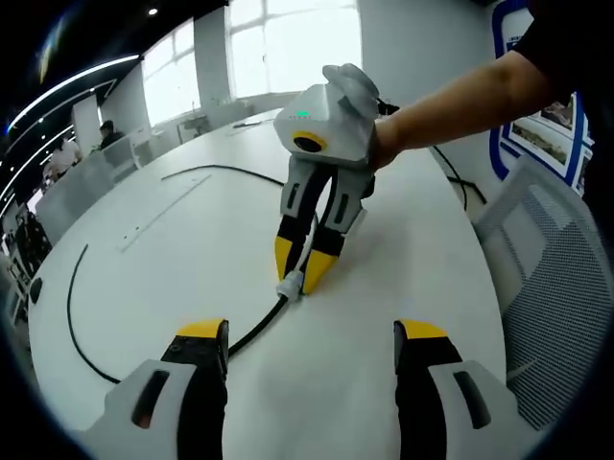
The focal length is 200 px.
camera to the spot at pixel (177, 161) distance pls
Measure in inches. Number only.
24.6
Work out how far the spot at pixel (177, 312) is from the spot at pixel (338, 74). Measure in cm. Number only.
26.9
